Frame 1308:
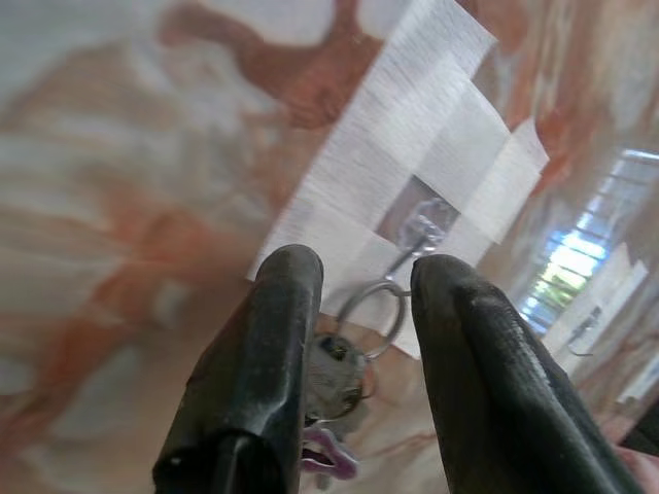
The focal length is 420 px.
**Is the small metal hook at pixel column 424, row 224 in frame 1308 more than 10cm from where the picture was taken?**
yes

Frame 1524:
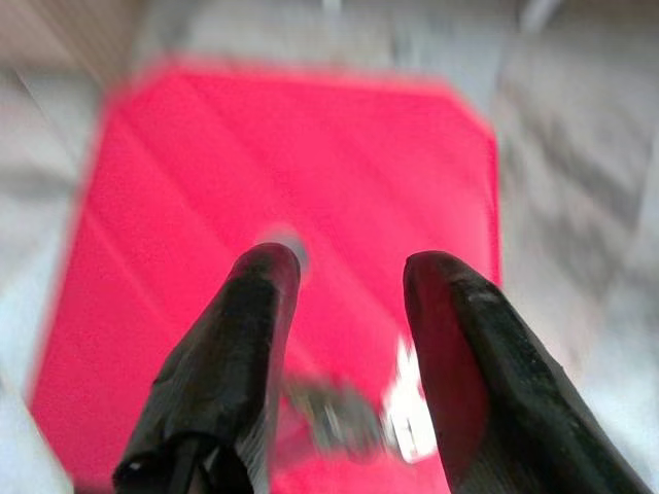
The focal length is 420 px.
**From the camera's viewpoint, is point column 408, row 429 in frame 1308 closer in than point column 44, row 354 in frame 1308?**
no

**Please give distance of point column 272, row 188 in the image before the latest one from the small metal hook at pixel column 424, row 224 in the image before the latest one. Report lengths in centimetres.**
approximately 6.2cm

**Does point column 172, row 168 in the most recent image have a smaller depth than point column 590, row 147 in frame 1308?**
no

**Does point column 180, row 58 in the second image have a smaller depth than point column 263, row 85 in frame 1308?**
no

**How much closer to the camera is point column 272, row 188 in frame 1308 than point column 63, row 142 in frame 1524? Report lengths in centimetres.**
65.9cm

